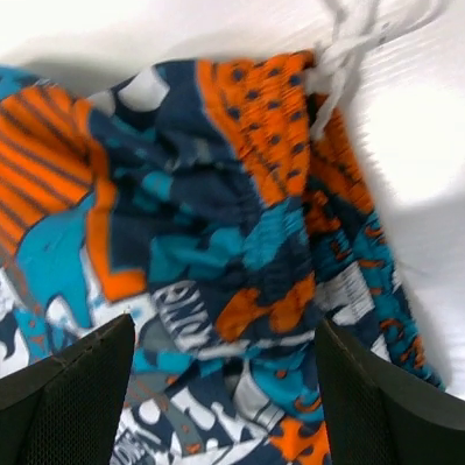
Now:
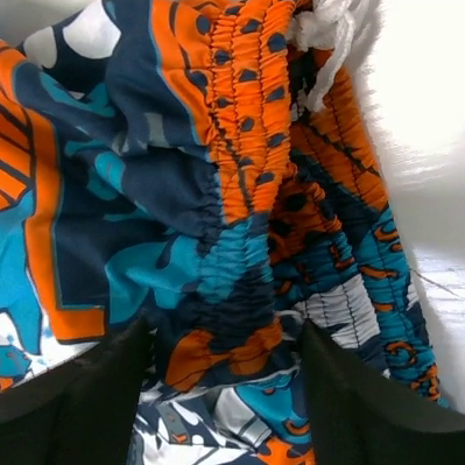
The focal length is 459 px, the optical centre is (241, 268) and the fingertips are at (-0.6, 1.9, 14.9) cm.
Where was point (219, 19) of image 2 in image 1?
[250, 70]
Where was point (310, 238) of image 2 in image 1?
[316, 236]
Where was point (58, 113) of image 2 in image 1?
[123, 141]
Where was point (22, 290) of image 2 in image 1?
[74, 269]
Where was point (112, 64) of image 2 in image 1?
[162, 111]
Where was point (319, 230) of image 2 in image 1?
[323, 229]
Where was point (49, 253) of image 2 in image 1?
[105, 233]
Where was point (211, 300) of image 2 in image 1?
[255, 266]
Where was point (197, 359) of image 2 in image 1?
[243, 313]
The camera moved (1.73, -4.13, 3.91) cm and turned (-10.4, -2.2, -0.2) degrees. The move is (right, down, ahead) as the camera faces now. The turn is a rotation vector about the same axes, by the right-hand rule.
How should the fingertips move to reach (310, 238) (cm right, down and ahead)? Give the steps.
In image 1: (316, 236)
Lens distortion: small
Without the rotation = (316, 236) rotated by (10.4, 2.2, 0.2) degrees = (337, 150)
Shift in y = 150 - 238 = -88 px
Pixels from centre = 150 - 268 = -118 px
Depth = (focal length × move down - pixels from centre × move ahead) / shift = (459 × (-4.13) - (-118) × 3.91) / (-88) = (-1895.67 - (-461.38)) / (-88) = -1434.29 / (-88) = 16.3 cm
Right of the camera = (x - centre x) × depth / focal length = (310 - 241) × 16.3 / 459 = 2.5 cm
Down from the camera = (y - centre y) × depth / focal length = (238 - 268) × 16.3 / 459 = -1.1 cm
From the fingertips = (right, down, depth) - fingertips = (2.5, -1.1, 16.3) - (-0.6, 1.9, 14.9) = (3.1, -3.0, 1.4) cm
Would the fingertips close on that exact spot? no
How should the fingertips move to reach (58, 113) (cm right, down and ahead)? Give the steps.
In image 1: (123, 141)
Lens distortion: small
Without the rotation = (123, 141) rotated by (10.4, 2.2, 0.2) degrees = (135, 47)
Shift in x = 135 - 58 = 77 px
Pixels from centre = 135 - 241 = -106 px
Depth = (focal length × move right - pixels from centre × move ahead) / shift = (459 × 1.73 - (-106) × 3.91) / 77 = (794.07 - (-414.46)) / 77 = 1208.53 / 77 = 15.7 cm
Right of the camera = (x - centre x) × depth / focal length = (58 - 241) × 15.7 / 459 = -6.3 cm
Down from the camera = (y - centre y) × depth / focal length = (113 - 268) × 15.7 / 459 = -5.3 cm
From the fingertips = (right, down, depth) - fingertips = (-6.3, -5.3, 15.7) - (-0.6, 1.9, 14.9) = (-5.7, -7.2, 0.8) cm
Would the fingertips close on that exact spot? no
